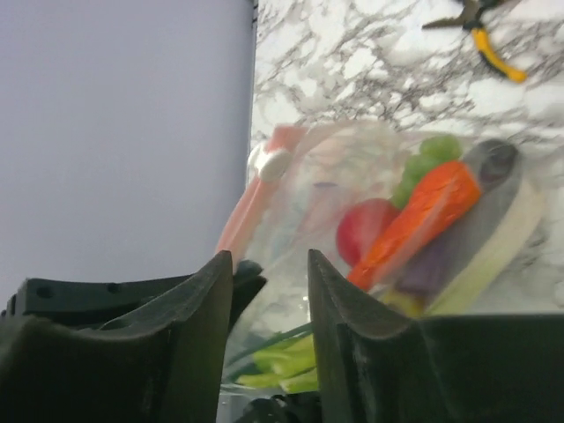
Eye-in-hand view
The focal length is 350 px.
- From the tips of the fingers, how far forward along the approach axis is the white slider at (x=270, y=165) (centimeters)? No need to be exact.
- It's 2 cm.
